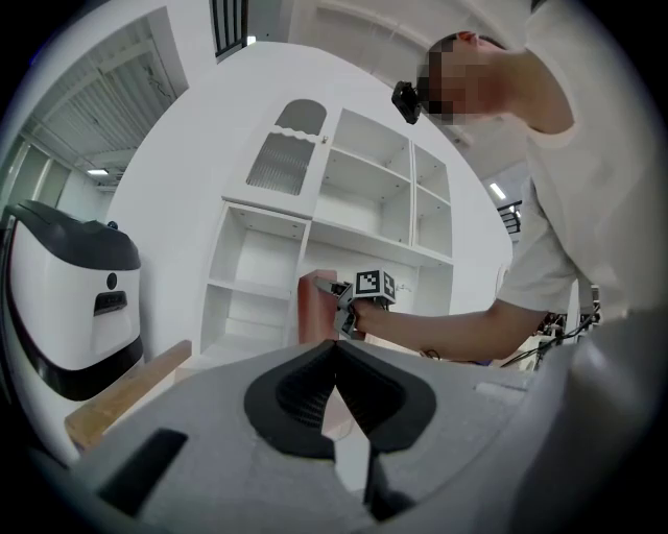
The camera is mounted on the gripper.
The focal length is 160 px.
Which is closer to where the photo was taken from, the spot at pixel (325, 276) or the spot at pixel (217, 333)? The spot at pixel (325, 276).
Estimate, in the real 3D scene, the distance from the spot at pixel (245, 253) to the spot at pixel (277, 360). 691 mm.
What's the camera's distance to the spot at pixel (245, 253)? 655 mm.
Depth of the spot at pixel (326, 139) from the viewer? 510 mm.
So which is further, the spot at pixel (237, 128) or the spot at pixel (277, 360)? The spot at pixel (237, 128).
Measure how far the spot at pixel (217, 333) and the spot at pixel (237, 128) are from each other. 1091 mm.
